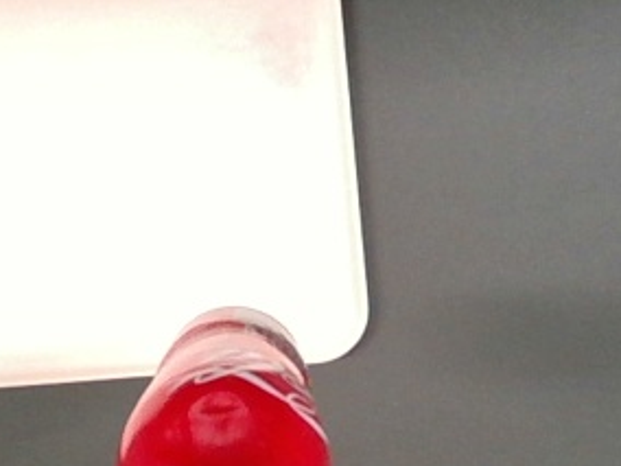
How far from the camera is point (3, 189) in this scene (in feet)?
1.74

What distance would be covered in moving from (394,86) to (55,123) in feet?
0.70

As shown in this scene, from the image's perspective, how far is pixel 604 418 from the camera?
551mm

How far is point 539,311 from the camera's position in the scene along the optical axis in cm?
54.1

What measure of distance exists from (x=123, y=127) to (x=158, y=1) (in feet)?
0.26

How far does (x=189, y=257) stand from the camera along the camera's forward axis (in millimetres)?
536

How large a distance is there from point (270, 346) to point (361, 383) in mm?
318

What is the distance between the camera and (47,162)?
528mm

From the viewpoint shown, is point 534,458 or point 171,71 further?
point 534,458

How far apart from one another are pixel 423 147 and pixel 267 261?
0.392ft

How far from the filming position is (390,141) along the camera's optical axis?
52.7 centimetres

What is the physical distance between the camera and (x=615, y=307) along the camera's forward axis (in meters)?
0.54

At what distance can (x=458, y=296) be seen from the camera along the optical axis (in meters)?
0.54

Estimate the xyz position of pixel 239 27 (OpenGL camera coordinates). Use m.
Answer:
(-0.044, 0.125, -0.515)

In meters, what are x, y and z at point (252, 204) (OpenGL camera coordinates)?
(-0.037, 0.018, -0.531)

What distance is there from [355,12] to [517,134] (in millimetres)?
123

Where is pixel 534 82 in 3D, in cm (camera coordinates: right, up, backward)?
(13.4, 9.1, -52.1)

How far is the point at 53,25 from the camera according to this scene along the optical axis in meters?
0.52

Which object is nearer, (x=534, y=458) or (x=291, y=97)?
(x=291, y=97)

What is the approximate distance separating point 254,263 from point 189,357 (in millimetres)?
317
